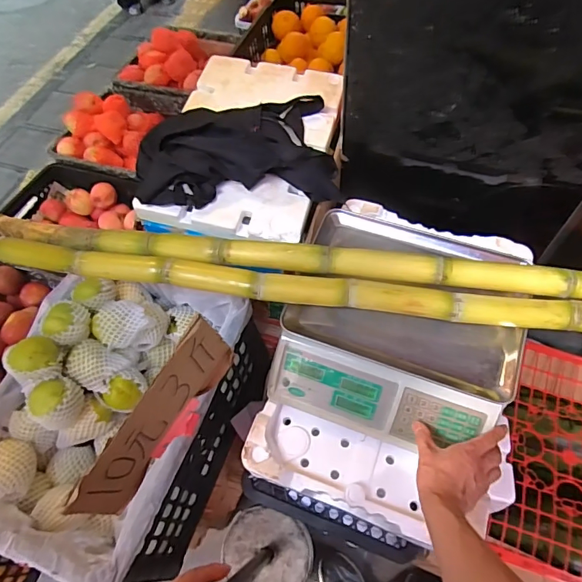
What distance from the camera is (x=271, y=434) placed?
0.714 m

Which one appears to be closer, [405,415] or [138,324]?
[405,415]

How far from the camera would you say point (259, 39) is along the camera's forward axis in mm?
1220

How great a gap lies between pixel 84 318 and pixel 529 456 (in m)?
0.882

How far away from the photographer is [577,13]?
0.541 meters

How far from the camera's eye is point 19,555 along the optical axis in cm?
64.2

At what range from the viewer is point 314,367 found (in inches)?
26.98

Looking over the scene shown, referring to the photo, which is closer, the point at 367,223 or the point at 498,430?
the point at 498,430

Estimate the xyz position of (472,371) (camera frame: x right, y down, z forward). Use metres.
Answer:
(0.247, 0.110, 0.605)

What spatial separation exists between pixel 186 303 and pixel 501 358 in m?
0.557

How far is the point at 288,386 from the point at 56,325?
0.428m

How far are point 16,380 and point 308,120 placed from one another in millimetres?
701

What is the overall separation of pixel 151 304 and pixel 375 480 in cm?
52.2

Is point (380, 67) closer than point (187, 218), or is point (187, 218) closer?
point (380, 67)

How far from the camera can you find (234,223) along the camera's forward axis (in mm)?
763

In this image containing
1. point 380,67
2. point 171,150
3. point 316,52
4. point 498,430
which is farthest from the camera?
point 316,52

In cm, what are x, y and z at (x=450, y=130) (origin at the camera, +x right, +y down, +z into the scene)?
(26.1, -26.4, 73.2)

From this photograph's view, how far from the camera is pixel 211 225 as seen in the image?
767 millimetres

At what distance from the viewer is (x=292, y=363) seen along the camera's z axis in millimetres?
694

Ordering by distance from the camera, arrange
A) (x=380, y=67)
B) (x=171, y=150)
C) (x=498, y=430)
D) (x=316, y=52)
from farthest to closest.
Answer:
(x=316, y=52)
(x=171, y=150)
(x=380, y=67)
(x=498, y=430)

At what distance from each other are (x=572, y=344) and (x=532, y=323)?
2.808 ft

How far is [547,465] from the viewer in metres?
0.858

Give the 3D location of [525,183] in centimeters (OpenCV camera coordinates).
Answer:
(44.0, -20.3, 83.7)
